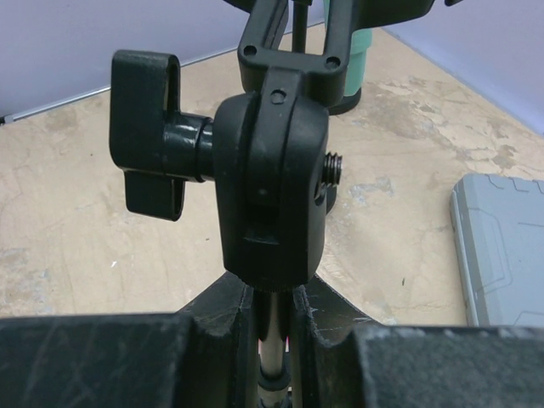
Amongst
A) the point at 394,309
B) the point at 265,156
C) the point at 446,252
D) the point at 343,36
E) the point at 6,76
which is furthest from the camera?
the point at 6,76

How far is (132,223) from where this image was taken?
410mm

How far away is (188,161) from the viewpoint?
0.289ft

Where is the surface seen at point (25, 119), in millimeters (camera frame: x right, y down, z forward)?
(-342, -117, 513)

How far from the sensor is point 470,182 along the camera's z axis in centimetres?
38.9

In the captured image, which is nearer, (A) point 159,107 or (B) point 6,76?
(A) point 159,107

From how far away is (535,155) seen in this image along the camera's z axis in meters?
0.48

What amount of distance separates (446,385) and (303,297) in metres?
0.06

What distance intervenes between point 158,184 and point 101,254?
330 mm

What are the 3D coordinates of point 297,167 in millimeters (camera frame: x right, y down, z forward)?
(5, -7, 68)

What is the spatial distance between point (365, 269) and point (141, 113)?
12.91 inches

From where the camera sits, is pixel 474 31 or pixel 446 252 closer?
pixel 446 252

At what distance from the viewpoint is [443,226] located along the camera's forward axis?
0.41m

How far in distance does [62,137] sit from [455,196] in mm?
494

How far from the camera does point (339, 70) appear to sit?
9.5 cm

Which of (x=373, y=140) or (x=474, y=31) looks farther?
(x=474, y=31)

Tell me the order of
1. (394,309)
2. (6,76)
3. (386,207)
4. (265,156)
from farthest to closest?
(6,76)
(386,207)
(394,309)
(265,156)

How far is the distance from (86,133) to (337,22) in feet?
1.56

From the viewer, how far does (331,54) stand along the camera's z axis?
9.7 cm

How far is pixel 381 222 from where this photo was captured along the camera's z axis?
1.351 ft

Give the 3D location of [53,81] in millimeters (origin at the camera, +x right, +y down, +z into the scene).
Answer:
(-331, -186, 561)

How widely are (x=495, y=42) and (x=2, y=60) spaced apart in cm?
70.3

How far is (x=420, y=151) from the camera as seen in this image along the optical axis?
1.571 ft
